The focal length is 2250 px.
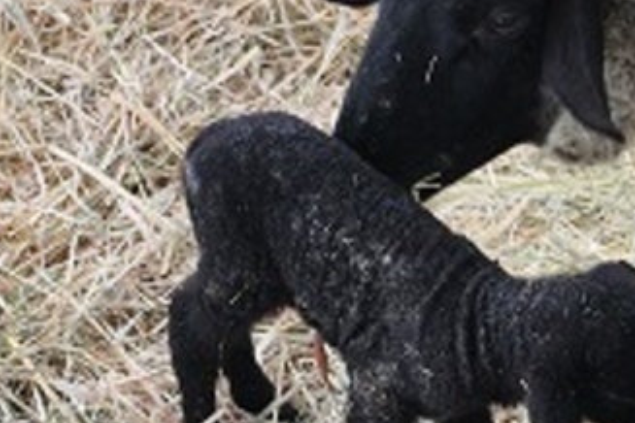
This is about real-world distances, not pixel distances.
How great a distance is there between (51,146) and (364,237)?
1785 mm

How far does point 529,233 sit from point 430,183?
0.87 m

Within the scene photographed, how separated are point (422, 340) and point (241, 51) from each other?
2222mm

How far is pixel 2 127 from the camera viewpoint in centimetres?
550

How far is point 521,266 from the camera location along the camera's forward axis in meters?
4.86

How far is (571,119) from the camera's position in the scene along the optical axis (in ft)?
13.5

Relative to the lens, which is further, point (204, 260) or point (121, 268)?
point (121, 268)

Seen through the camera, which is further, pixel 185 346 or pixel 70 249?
pixel 70 249

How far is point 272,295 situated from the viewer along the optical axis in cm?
398

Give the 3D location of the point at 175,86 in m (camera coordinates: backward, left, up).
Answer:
(-5.65, 0.36, 0.31)

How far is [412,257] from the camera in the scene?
12.4 ft

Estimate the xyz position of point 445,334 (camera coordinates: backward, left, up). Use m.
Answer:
(-3.68, -0.21, -0.20)

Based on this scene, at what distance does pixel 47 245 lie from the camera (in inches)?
200

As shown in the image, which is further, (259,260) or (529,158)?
(529,158)

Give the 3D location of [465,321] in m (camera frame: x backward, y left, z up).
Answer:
(-3.67, -0.24, -0.18)

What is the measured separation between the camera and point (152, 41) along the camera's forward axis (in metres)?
5.80

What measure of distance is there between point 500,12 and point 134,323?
122 centimetres

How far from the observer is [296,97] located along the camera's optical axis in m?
5.62

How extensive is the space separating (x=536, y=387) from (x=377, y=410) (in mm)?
369

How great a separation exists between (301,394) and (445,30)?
867mm

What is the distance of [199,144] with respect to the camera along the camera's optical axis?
13.2 ft
